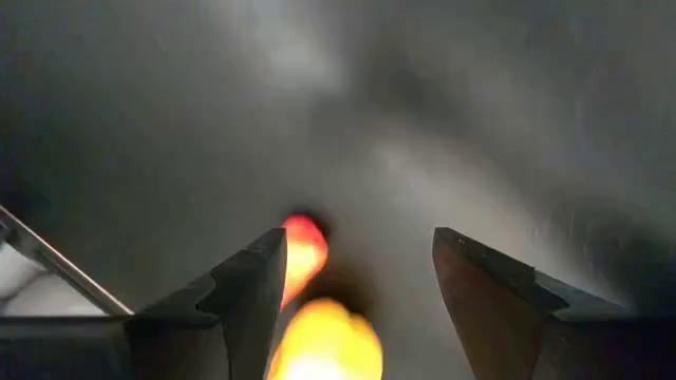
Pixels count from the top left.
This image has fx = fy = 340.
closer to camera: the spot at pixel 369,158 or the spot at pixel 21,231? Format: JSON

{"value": "spot at pixel 369,158"}

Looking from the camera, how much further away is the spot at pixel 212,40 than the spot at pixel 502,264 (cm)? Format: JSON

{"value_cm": 15.6}

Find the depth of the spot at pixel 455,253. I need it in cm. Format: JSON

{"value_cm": 8.8}

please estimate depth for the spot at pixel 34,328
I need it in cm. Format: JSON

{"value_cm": 3.5}

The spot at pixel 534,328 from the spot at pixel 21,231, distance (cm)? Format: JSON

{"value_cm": 41.6}

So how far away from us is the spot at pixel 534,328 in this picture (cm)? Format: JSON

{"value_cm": 6.1}

